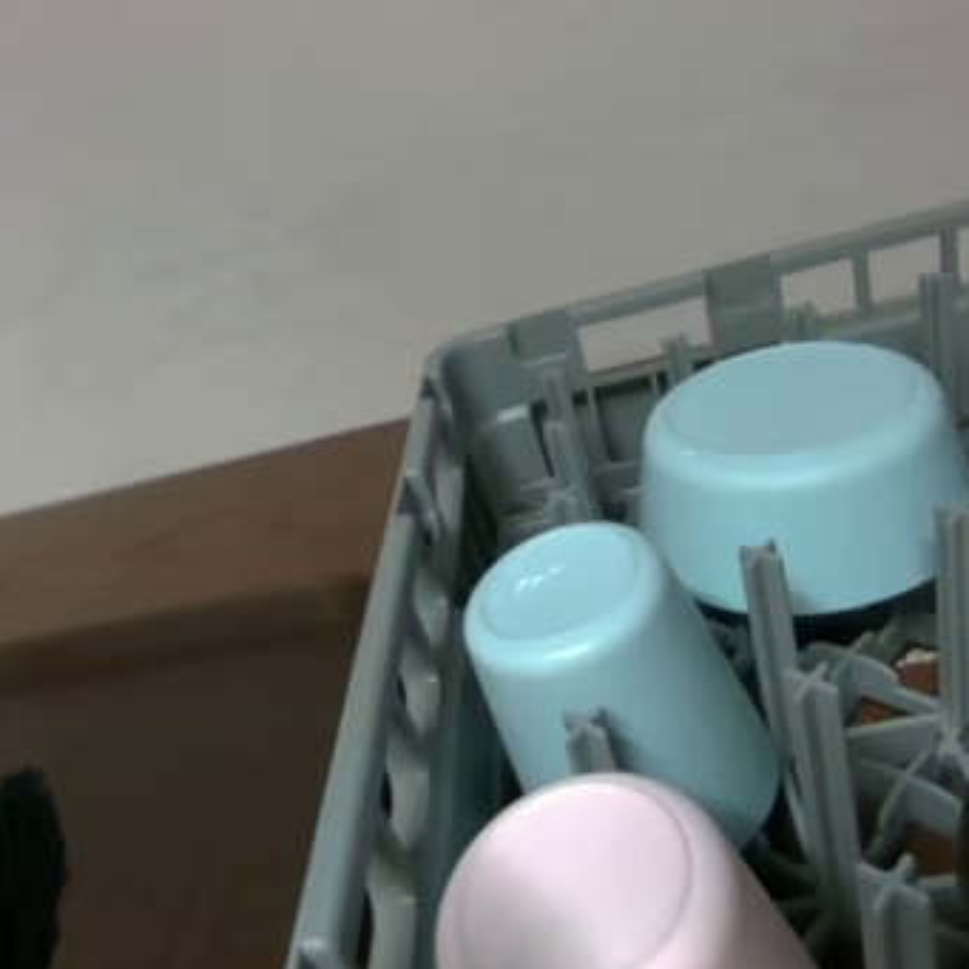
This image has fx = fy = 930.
(1) How far should the end effector advance along its axis to be level with the pink cup located at x=606, y=922? Give it in inches.
Solution: 1.6 inches more.
(2) How much should the hand move in the plane normal to the approach direction to point right at the pink cup located at x=606, y=922? Give it in inches.
Solution: You'd go 0.8 inches to the right and 2.2 inches down.
